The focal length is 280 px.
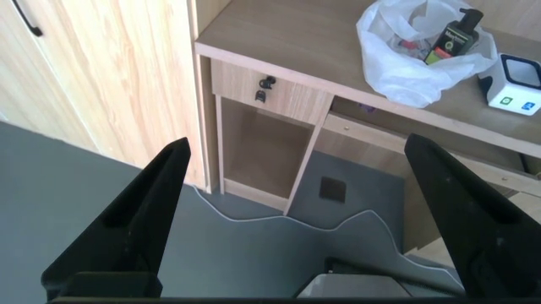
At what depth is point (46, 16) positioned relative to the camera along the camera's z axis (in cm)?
67.2

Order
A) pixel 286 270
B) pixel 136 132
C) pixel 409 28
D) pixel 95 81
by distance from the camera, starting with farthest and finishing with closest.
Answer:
1. pixel 286 270
2. pixel 136 132
3. pixel 95 81
4. pixel 409 28

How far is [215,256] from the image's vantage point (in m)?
1.020

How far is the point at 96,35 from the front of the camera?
67.1 centimetres

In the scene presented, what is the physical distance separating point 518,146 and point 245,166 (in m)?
0.800

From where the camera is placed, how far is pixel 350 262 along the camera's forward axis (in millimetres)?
1072

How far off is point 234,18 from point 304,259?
83.8 centimetres

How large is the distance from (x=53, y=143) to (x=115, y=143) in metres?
0.396

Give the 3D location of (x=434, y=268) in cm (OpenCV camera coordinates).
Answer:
(65.4, 42.2, 110.5)

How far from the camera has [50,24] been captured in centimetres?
68.7

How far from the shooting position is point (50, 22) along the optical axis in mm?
683

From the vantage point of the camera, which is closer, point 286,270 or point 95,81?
point 95,81

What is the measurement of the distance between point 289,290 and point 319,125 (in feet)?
2.019

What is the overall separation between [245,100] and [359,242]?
757 mm

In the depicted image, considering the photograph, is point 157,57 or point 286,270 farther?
point 286,270

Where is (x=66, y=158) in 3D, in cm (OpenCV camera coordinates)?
(-82.3, -0.8, 115.6)

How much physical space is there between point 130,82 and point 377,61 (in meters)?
0.620

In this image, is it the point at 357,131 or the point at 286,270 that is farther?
the point at 286,270

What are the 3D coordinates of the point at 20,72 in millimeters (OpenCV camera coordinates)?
(-747, -268, 859)

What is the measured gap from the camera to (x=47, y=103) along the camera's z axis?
0.942m

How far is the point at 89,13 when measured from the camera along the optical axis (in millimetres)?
632

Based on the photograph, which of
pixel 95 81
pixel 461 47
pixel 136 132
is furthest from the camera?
pixel 136 132

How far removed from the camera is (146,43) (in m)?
0.651
